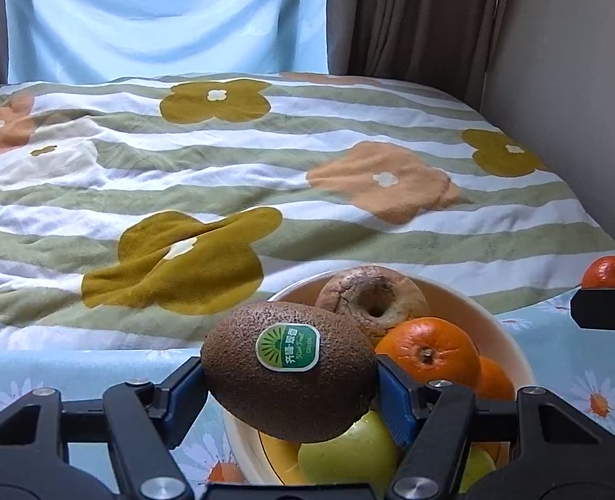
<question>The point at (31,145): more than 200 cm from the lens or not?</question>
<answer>no</answer>
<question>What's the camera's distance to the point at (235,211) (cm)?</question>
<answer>The point at (235,211) sits about 69.2 cm away.</answer>
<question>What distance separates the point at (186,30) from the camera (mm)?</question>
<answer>1247 mm from the camera.</answer>
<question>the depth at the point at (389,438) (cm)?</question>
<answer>Somewhere near 18.9 cm.</answer>
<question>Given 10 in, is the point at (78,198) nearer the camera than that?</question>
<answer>no</answer>
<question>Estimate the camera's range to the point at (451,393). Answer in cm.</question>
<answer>9.7 cm from the camera.</answer>
